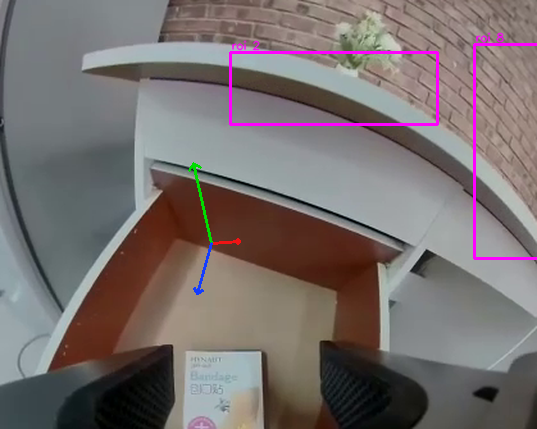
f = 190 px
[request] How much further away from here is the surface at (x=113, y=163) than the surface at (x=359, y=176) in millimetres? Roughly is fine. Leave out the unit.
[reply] 359
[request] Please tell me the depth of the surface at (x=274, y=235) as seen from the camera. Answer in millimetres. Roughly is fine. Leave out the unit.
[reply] 229
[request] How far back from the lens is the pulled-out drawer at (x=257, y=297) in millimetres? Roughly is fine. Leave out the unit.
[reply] 253
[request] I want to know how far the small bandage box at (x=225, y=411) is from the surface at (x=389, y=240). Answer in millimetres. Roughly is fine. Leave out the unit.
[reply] 259
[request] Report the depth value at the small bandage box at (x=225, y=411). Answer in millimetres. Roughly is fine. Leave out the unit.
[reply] 137
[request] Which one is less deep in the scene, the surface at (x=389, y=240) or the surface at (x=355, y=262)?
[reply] surface at (x=389, y=240)
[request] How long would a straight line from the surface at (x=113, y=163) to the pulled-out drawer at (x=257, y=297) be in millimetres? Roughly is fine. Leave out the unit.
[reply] 621
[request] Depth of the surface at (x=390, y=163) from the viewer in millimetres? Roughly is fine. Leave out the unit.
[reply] 147
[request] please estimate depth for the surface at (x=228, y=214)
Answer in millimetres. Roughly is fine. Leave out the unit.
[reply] 222
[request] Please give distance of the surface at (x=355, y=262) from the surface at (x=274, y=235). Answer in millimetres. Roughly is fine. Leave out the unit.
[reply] 105
